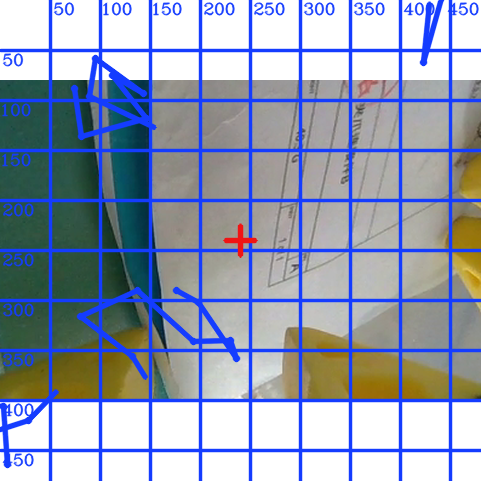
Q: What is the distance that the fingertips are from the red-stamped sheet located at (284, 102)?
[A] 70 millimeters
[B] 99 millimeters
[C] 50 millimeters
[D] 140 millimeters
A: [C]
